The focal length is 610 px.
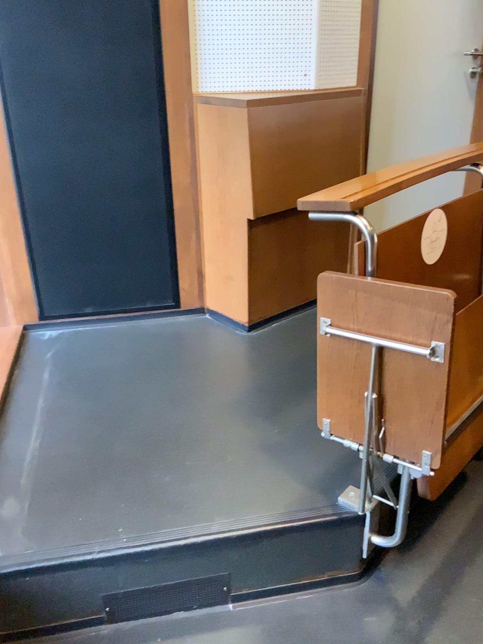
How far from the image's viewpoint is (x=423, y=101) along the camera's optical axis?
286cm

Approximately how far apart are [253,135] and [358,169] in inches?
26.1

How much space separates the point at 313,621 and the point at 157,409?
79 centimetres

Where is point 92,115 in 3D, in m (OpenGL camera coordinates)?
(-0.54, 0.75, -2.21)

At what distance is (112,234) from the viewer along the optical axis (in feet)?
7.90

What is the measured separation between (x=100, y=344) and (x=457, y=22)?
2200mm

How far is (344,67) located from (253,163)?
618 millimetres

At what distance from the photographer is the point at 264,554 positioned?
151 cm

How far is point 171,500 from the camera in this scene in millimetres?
1561

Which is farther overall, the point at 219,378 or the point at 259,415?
the point at 219,378

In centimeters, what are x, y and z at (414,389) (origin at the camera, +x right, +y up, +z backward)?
(36, -14, -127)

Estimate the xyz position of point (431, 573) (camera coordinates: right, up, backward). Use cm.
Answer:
(51, -67, -161)

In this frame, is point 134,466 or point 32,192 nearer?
point 134,466

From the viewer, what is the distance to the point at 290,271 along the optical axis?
2534 millimetres

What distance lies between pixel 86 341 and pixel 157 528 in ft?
3.61

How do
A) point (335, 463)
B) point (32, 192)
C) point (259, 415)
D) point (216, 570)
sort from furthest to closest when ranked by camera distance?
point (32, 192) > point (259, 415) > point (335, 463) > point (216, 570)

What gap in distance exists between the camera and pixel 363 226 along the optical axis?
4.51ft

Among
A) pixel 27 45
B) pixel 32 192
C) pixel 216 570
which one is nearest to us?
pixel 216 570

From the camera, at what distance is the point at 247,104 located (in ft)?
7.00

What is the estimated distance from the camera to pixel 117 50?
213 cm

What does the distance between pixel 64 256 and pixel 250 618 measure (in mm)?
1523

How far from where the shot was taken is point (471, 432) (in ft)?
5.47

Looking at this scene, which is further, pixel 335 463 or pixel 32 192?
pixel 32 192
